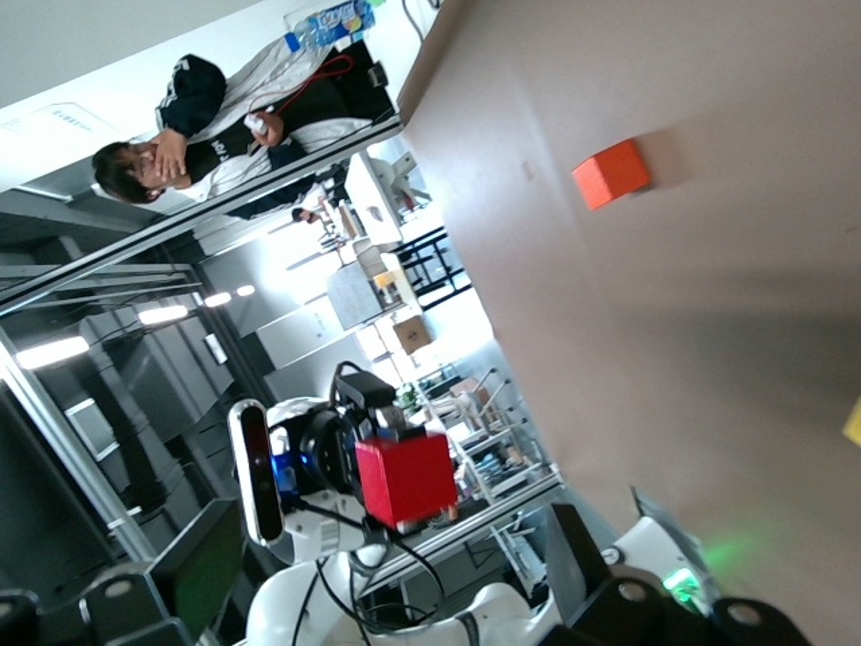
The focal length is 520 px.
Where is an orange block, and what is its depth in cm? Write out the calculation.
Pixel: (614, 171)
Edge pixels: (601, 152), (621, 195)
Span in the image = sqrt((621 - 601)**2 + (195 - 152)**2) = 47 px
Physical span ~ 4.7 cm
Depth = focal length * physical span / span in the image = 520 * 4.7 / 47 = 52.0 cm
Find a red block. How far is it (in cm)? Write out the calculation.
Pixel: (408, 478)
Edge pixels: (400, 442), (414, 520)
Span in the image = sqrt((414 - 400)**2 + (520 - 442)**2) = 79 px
Physical span ~ 4.5 cm
Depth = focal length * physical span / span in the image = 520 * 4.5 / 79 = 29.6 cm
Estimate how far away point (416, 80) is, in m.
1.104
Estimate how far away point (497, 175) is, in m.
0.925
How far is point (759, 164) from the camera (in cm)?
39.6
